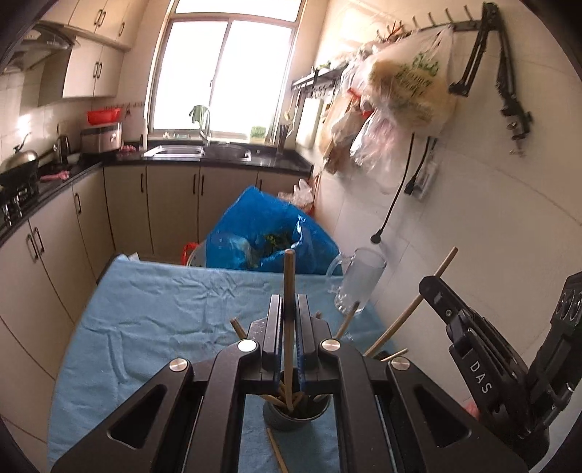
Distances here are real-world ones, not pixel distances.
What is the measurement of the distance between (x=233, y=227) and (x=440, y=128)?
2.287 ft

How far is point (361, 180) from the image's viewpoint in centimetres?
84.8

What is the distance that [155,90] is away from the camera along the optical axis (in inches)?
52.24

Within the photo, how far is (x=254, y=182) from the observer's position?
1372mm

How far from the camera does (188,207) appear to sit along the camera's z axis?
1357mm

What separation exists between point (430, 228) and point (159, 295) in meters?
0.69

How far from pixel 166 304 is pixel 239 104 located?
1.77 metres

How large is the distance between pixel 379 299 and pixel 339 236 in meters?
0.39

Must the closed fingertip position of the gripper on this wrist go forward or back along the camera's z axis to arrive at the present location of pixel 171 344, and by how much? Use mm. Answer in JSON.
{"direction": "forward", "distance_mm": 215}

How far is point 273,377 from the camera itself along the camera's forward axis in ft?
0.22

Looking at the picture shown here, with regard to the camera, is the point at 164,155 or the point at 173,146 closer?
the point at 164,155

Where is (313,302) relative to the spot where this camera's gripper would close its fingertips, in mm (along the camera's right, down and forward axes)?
(60, 109, 402)

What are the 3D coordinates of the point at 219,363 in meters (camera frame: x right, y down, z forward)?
(-0.025, 0.042, 0.068)

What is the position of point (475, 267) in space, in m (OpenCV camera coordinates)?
(0.413, 0.054, 0.367)

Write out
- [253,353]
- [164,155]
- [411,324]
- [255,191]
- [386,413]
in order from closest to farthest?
[386,413] < [253,353] < [411,324] < [255,191] < [164,155]

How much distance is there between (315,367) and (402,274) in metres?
0.63

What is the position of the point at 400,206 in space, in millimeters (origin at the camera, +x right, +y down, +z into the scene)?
(344, -114, 627)

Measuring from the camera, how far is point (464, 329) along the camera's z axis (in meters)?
0.09

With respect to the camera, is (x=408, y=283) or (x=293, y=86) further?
(x=293, y=86)

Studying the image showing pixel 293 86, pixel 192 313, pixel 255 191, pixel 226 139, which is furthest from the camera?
pixel 226 139

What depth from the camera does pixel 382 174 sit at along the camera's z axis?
2.019ft

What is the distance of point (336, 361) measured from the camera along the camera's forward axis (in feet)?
0.23

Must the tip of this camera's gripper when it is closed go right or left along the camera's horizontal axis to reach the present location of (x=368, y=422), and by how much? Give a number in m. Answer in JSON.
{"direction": "right", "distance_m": 0.021}

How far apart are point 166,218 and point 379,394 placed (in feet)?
5.19

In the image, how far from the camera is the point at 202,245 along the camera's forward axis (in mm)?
851

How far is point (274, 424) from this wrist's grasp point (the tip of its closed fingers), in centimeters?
26.1

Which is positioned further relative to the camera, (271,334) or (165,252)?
(165,252)
